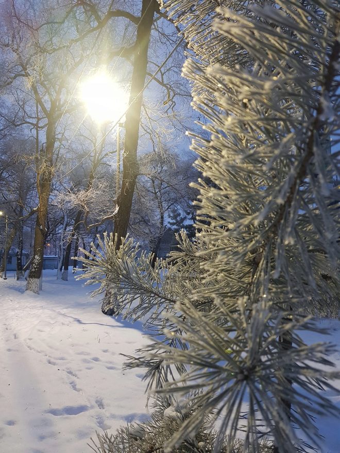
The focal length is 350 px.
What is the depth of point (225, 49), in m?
1.391
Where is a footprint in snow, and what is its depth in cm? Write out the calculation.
Pixel: (68, 410)
Opposite edges: (46, 413), (89, 408)
Apparent span = √((89 - 46)² + (413 - 408)²) = 43 px
True span ≈ 37.0 cm
Depth = focal length × true span / apparent span = 350 × 37.0 / 43 = 301.2 cm
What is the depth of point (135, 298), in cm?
152.4
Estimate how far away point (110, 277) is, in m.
1.511
